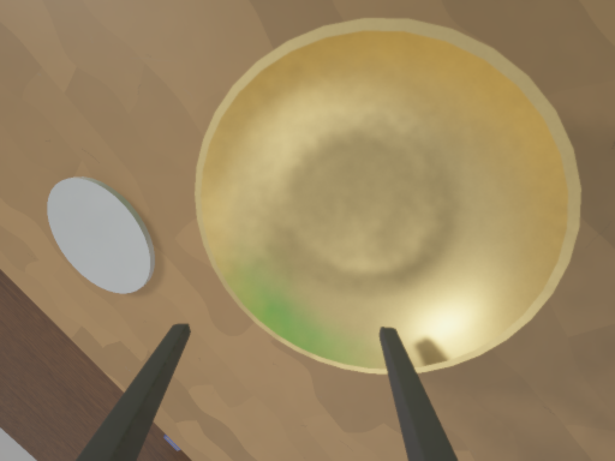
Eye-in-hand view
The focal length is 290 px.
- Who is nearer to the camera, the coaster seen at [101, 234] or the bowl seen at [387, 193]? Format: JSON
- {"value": "bowl"}
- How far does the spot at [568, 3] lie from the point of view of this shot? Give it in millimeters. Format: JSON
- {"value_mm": 91}
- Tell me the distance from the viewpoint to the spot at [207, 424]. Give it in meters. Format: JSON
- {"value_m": 0.253}
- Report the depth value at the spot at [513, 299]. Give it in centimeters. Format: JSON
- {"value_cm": 10.6}
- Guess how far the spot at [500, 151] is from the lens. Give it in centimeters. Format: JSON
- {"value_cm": 9.7}
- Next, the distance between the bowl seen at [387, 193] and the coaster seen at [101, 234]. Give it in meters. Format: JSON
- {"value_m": 0.186}
